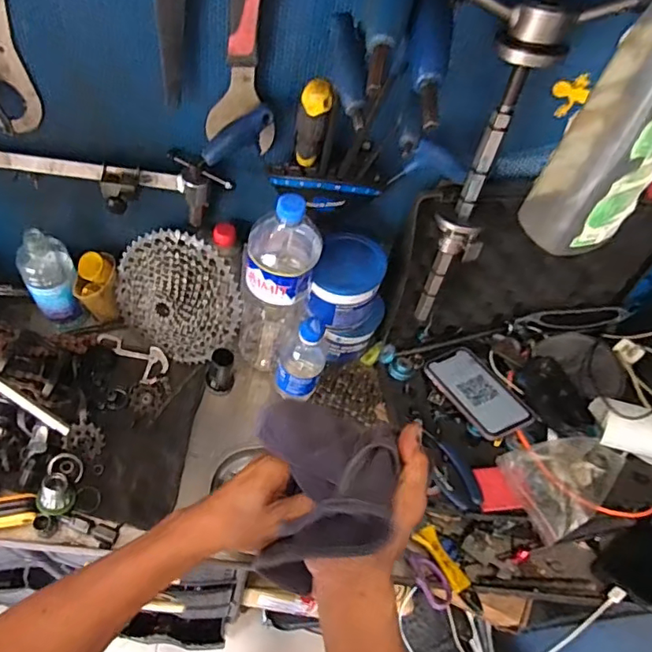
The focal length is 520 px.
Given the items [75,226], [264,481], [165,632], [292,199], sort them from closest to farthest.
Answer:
[264,481], [292,199], [75,226], [165,632]

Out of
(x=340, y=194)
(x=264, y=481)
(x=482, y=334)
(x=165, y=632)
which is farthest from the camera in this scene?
(x=165, y=632)

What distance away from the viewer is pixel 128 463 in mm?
673

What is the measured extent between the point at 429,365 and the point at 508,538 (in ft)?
0.857

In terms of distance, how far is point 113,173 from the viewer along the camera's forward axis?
63.5cm

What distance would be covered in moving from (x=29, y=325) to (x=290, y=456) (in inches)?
23.26

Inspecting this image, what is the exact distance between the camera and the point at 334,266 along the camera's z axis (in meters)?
0.725

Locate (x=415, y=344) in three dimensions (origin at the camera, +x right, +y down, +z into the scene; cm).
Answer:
(12.7, 3.4, 83.7)

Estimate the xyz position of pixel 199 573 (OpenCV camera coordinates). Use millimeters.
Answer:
(-206, 401, 779)

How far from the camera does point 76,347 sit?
2.418 ft

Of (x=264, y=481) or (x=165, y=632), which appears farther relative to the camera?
(x=165, y=632)

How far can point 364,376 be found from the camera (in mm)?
826

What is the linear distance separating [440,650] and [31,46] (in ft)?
4.251

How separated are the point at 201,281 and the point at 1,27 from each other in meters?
0.344

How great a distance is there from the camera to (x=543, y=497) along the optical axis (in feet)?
2.285

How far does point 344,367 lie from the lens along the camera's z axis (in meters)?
0.827

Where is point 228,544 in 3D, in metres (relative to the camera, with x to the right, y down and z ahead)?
(-0.082, 0.182, 0.406)

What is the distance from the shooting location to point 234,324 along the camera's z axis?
2.431 feet

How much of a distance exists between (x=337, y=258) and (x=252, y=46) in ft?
0.914

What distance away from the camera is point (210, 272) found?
0.716 m

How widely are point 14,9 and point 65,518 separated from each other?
0.563m

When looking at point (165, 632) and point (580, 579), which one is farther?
point (165, 632)
